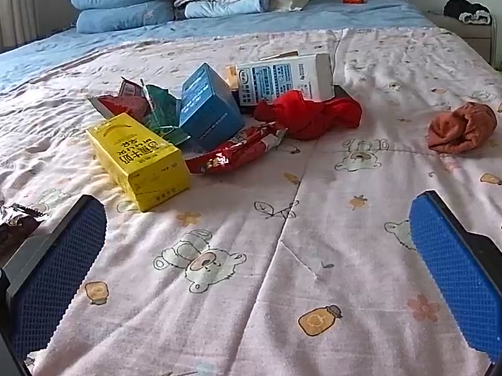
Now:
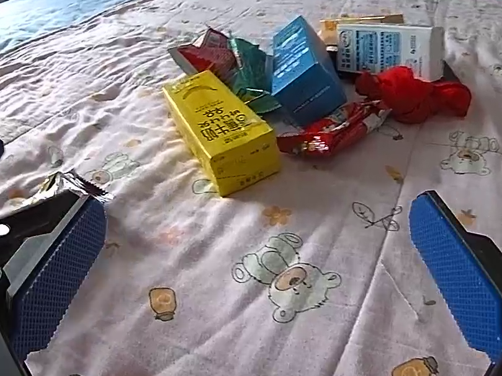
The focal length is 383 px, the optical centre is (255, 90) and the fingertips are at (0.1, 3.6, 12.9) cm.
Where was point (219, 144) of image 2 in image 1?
[134, 165]
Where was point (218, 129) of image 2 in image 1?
[133, 154]
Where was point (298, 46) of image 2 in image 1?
[200, 85]
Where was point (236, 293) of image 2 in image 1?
[158, 278]
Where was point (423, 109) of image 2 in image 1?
[316, 125]
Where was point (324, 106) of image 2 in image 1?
[225, 132]
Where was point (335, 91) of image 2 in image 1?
[233, 117]
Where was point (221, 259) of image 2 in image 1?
[143, 256]
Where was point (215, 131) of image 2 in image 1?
[131, 155]
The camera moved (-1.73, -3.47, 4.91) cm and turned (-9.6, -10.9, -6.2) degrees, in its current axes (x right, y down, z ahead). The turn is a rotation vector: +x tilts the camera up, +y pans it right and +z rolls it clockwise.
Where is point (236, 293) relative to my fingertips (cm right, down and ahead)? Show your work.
Same point in image 1: (158, 278)
Lens distortion: significant, but it mostly cancels in the depth
Corrected for the turn = (158, 278) rotated by (9.6, 10.9, 6.2) degrees = (222, 193)
Disparity in y = 193 - 293 = -100 px
Pixels from centre = 193 - 90 = 103 px
Depth = (focal length · move down - pixels from centre · move ahead) / disparity = (383 · (-3.47) - 103 · 4.91) / (-100) = (-1329.01 - 505.73) / (-100) = -1834.74 / (-100) = 18.3 cm
Right of the camera ≈ -1.0 cm
Down from the camera ≈ 10.8 cm
Offset = (right, down, depth) - fingertips = (-1.0, 10.8, 18.3) - (0.1, 3.6, 12.9) = (-1.1, 7.2, 5.4) cm
Between the fingers? no
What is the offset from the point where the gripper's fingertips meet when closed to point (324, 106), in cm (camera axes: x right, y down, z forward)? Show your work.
Same point in image 1: (225, 132)
Lens distortion: small
Corrected for the turn = (225, 132) rotated by (9.6, 10.9, 6.2) degrees = (297, 68)
Disparity in y = 68 - 106 = -38 px
Pixels from centre = 68 - 90 = -22 px
Depth = (focal length · move down - pixels from centre · move ahead) / disparity = (383 · (-3.47) - (-22) · 4.91) / (-38) = (-1329.01 - (-108.02)) / (-38) = -1220.99 / (-38) = 32.1 cm
Right of the camera = (x - centre x) · depth / focal length = (324 - 255) · 32.1 / 383 = 5.8 cm
Down from the camera = (y - centre y) · depth / focal length = (106 - 90) · 32.1 / 383 = 1.3 cm
Offset = (right, down, depth) - fingertips = (5.8, 1.3, 32.1) - (0.1, 3.6, 12.9) = (5.7, -2.3, 19.2) cm
Between the fingers? no
